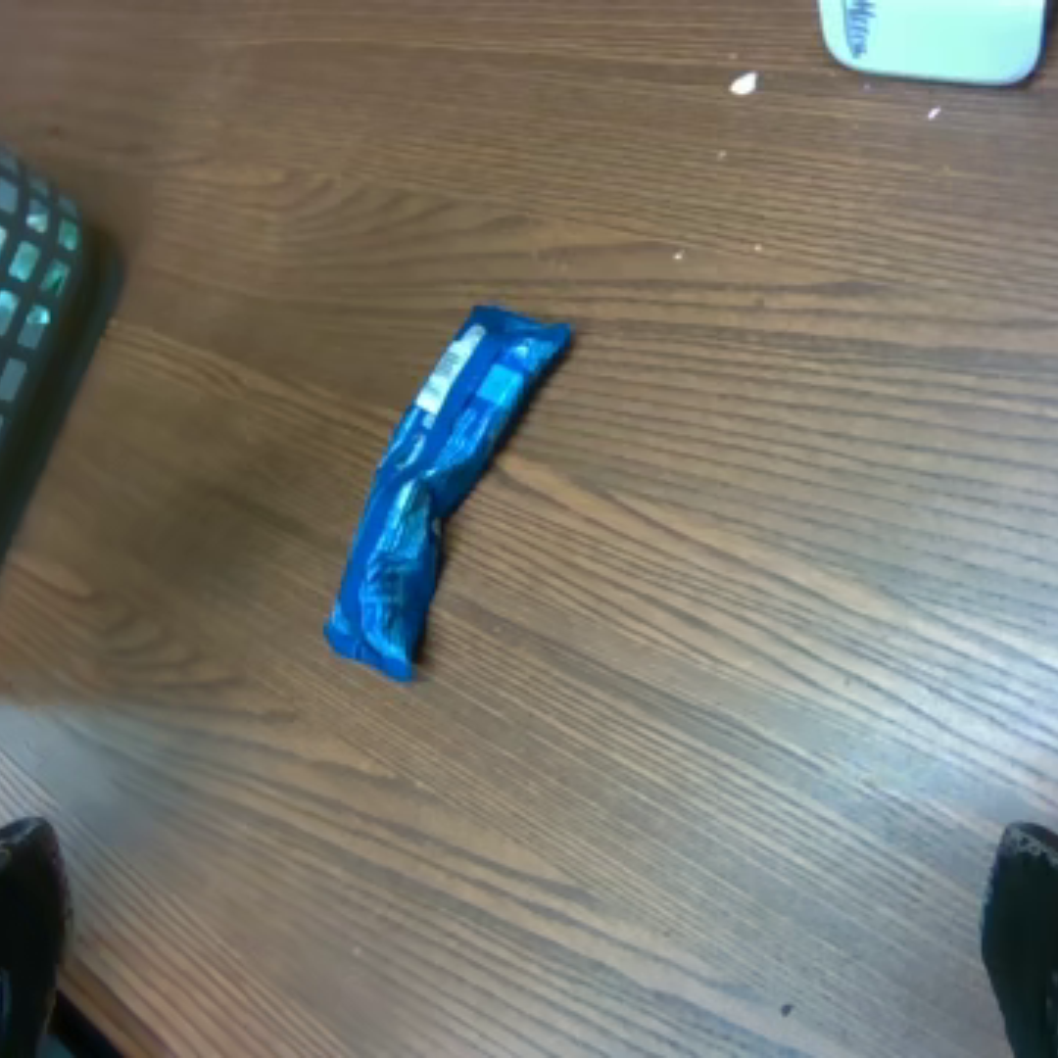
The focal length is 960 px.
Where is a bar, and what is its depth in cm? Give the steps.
Pixel: (436, 486)
Edges: (353, 658), (517, 313)
Size in pixels = √((517 - 353)² + (658 - 313)²) = 382 px
Physical size ≈ 18.6 cm
Distance from the camera = focal length · physical size / size in pixels = 960 · 18.6 / 382 = 46.7 cm
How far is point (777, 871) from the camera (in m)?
0.370
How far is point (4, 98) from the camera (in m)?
0.779
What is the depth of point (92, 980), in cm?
52.3
